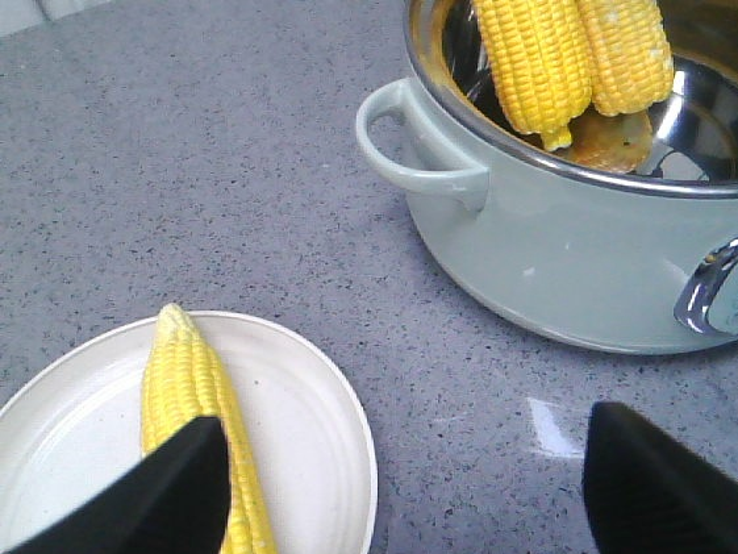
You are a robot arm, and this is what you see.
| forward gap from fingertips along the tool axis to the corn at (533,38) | 251 mm |
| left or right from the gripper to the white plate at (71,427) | Left |
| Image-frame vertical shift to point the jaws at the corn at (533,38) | Up |
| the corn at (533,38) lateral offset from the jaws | Right: 69 mm |
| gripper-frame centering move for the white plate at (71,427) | Left: 167 mm / down: 117 mm |
